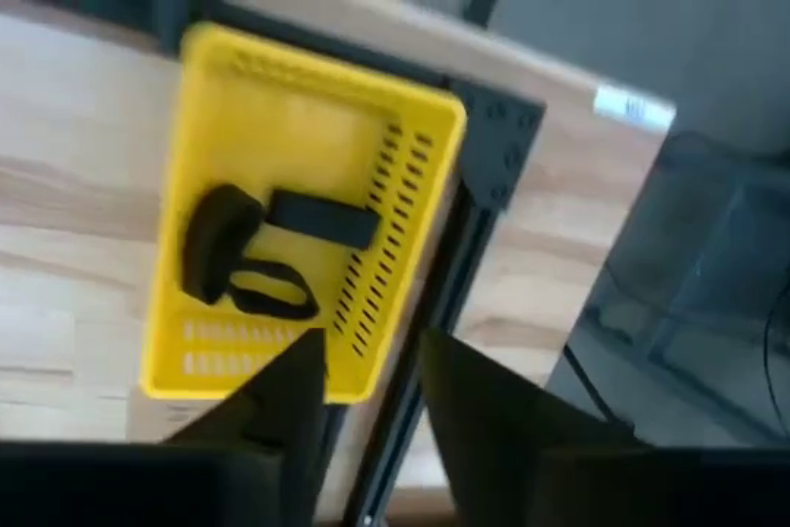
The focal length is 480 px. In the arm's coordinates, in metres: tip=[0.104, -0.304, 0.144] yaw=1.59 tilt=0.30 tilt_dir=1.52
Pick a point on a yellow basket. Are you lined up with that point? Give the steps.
Yellow basket: pixel (302, 123)
Spot straight below the gripper: (265, 198)
Offset right in the picture ≈ 0.020 m
Offset up in the picture ≈ 0.036 m
Picture right, in the arm's axes = (cos(yaw), sin(yaw)) = (cos(1.59), sin(1.59)) = (-0.019, 1.000)
Picture up, in the arm's axes = (-sin(yaw), cos(yaw)) = (-1.000, -0.019)
Move = offset right · picture right + offset up · picture up = 0.020 · (-0.019, 1.000) + 0.036 · (-1.000, -0.019) = (-0.036, 0.019) m
Goal = tip + move = (0.104, -0.304) + (-0.036, 0.019) = (0.068, -0.285) m
Length of the move = √((-0.036)² + 0.019²) = 0.041 m
Lined up (within 0.02 m)? 0.041 ≥ 0.02, so no
